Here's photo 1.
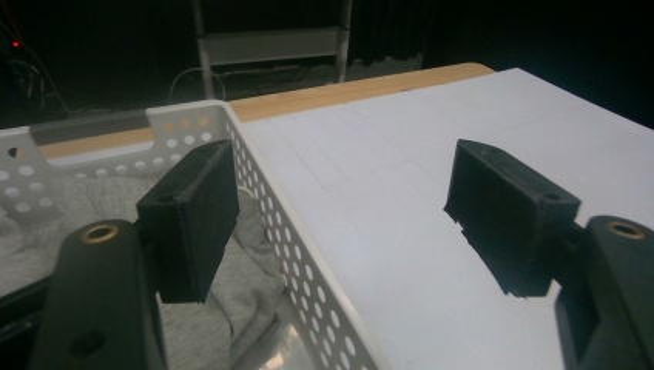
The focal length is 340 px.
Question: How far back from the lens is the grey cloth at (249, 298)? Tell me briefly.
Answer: That's 201mm.

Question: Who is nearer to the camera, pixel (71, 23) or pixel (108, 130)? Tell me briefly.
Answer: The nearer one is pixel (108, 130).

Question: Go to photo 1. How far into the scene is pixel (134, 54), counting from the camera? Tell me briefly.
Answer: Looks like 1375mm.

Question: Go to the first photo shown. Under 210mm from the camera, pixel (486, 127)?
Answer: No.

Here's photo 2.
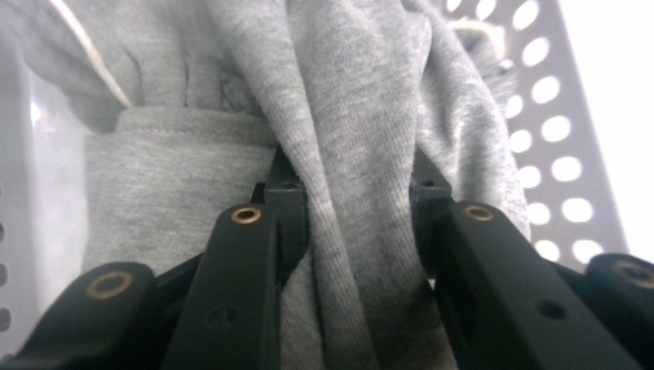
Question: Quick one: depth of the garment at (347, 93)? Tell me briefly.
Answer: 89mm from the camera.

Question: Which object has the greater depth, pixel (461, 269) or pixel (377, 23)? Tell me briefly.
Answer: Pixel (377, 23) is more distant.

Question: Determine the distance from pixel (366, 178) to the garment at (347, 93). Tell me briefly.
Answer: It comes to 23mm.

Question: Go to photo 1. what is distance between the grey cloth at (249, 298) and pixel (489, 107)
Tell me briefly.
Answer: Roughly 486mm in a straight line.

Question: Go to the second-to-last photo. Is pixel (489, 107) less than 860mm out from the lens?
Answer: Yes.

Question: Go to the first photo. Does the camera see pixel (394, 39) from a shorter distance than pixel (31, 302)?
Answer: No.

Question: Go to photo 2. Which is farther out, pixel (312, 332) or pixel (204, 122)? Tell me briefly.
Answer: Pixel (204, 122), it's more distant.

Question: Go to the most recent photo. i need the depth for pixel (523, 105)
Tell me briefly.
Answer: About 132mm from the camera.

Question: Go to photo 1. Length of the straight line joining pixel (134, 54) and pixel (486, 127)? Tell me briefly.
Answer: I'd say 1438mm.

